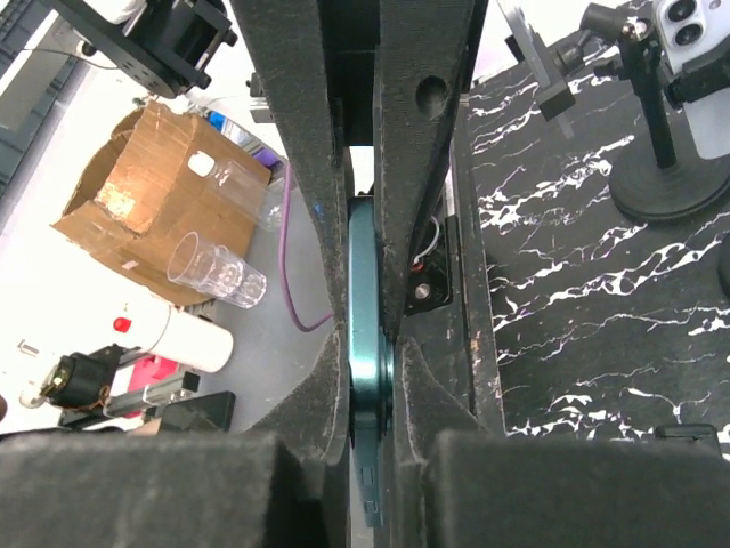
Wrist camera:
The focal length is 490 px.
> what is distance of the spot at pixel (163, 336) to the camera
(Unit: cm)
About 74.2 cm.
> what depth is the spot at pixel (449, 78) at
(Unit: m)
Somewhere near 0.120 m.
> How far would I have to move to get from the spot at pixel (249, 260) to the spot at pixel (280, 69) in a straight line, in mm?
It comes to 826 mm.
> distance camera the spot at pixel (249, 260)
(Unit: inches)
The spot at pixel (249, 260) sits about 36.3 in away.
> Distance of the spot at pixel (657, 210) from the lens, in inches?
The spot at pixel (657, 210) sits about 17.8 in away.
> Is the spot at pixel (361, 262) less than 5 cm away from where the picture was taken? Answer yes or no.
No.
